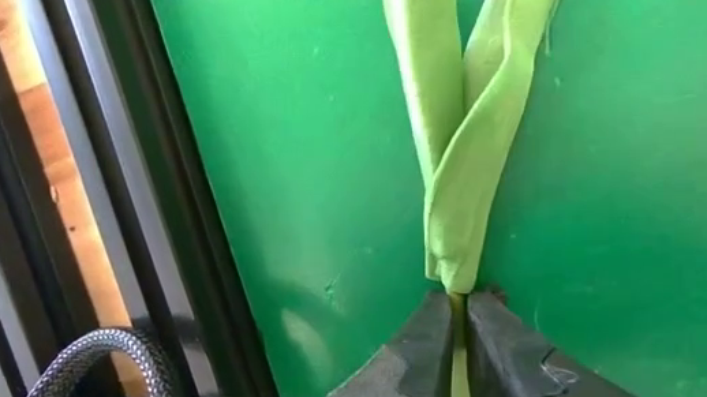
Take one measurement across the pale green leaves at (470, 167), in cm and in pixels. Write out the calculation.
True size ~ 5.8 cm
Edge pixels: (470, 36), (470, 291)
Size in pixels = 291 - 36 = 255 px
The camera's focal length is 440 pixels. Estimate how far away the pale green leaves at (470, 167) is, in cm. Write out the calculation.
Distance = focal length * true size / size in pixels = 440 * 5.8 / 255 = 10.0 cm
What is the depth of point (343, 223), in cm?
10.9
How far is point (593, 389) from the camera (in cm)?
6.1
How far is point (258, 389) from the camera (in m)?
0.117
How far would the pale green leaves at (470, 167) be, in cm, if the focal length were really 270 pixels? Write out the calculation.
Distance = focal length * true size / size in pixels = 270 * 5.8 / 255 = 6.1 cm
